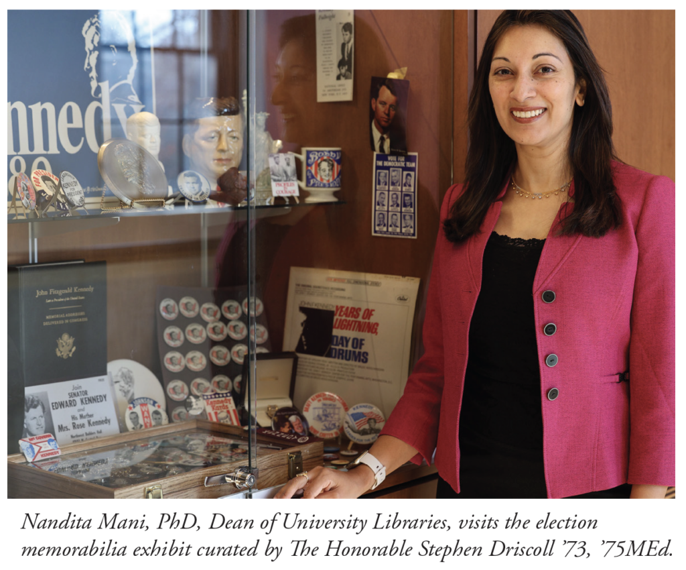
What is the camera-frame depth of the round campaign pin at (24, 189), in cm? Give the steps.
Opposite edges: (17, 174), (34, 209)
Actual span parallel to the image plane ~ 8.0 cm
Apparent span = sqrt((34 - 17)**2 + (209 - 174)**2) = 39 px
Focal length ~ 690 px
Distance = focal length * actual span / apparent span = 690 * 8.0 / 39 = 141.5 cm
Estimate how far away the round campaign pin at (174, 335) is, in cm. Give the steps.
Opposite edges: (173, 325), (173, 347)
Actual span parallel to the image plane ~ 5.4 cm
Apparent span = 347 - 325 = 22 px
Distance = focal length * actual span / apparent span = 690 * 5.4 / 22 = 169.4 cm
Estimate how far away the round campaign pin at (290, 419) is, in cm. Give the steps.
Opposite edges: (271, 424), (308, 424)
Actual span parallel to the image plane ~ 9.8 cm
Apparent span = 308 - 271 = 37 px
Distance = focal length * actual span / apparent span = 690 * 9.8 / 37 = 182.8 cm
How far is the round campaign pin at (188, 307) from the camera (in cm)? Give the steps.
Opposite edges: (188, 296), (188, 317)
Actual span parallel to the image plane ~ 5.3 cm
Apparent span = 317 - 296 = 21 px
Distance = focal length * actual span / apparent span = 690 * 5.3 / 21 = 174.1 cm
